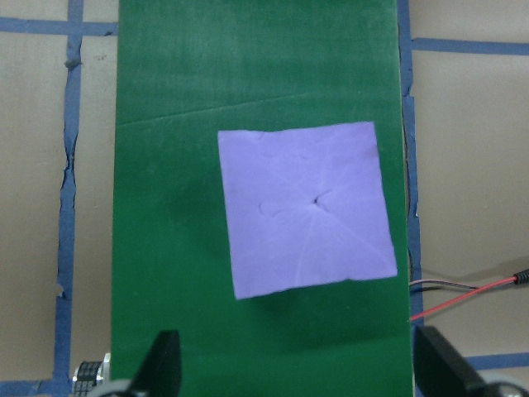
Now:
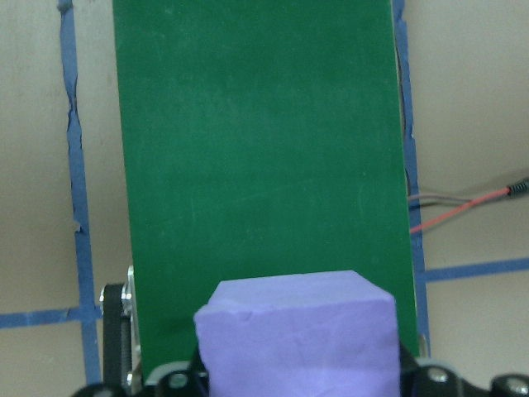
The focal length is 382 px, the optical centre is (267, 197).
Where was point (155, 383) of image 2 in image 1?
on the gripper
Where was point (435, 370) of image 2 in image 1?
on the gripper
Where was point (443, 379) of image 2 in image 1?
on the gripper
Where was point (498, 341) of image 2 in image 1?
out of view
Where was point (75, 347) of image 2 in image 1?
out of view
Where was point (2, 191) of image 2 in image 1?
out of view
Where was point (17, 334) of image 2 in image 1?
out of view
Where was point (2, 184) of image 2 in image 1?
out of view
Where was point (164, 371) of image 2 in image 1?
on the gripper
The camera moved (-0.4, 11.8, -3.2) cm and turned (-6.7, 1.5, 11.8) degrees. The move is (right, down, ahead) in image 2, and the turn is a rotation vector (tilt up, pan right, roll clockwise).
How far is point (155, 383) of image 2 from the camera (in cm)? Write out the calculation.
Same point in image 1: it moves with the camera, so can't triangulate
Depth ≈ 11.1 cm
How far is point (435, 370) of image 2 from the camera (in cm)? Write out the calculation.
Same point in image 1: it moves with the camera, so can't triangulate
Depth ≈ 11.9 cm
